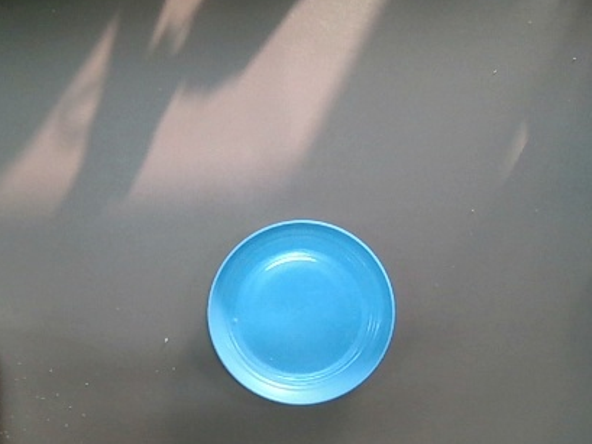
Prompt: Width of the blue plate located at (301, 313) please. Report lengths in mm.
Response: 198 mm

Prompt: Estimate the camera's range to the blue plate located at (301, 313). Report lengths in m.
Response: 0.616 m

